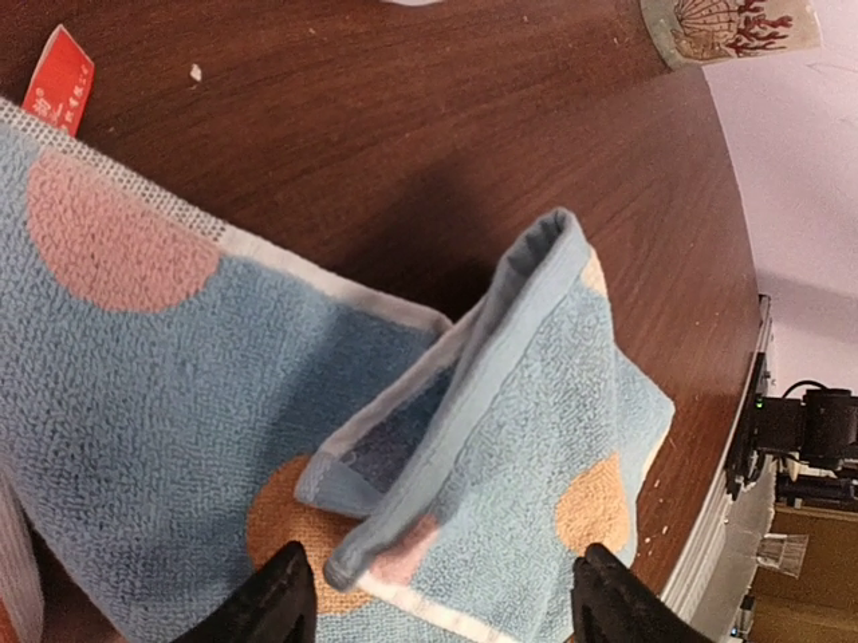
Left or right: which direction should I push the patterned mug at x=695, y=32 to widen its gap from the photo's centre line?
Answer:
right
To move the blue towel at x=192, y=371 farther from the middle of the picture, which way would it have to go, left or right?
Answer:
left
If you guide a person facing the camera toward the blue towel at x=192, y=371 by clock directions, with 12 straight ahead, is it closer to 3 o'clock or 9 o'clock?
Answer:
3 o'clock
